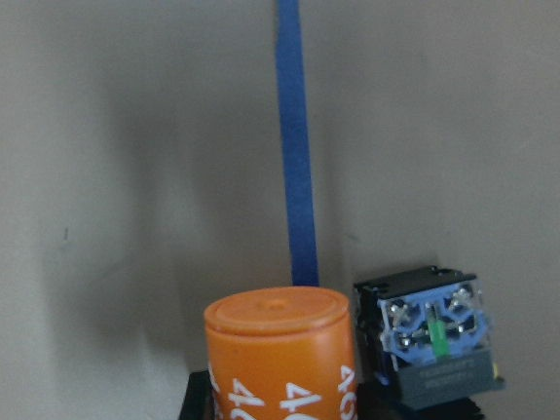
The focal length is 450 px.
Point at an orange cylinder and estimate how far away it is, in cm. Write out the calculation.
Position in the image: (280, 341)
Endpoints: (212, 383), (355, 375)
Size in the image = sqrt((355 - 212)^2 + (383 - 375)^2) = 143 px
Real size ≈ 4.1 cm
Depth = focal length * real size / size in the image = 450 * 4.1 / 143 = 12.9 cm
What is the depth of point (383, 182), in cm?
16.8
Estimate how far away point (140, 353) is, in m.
0.166
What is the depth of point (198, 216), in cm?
16.2
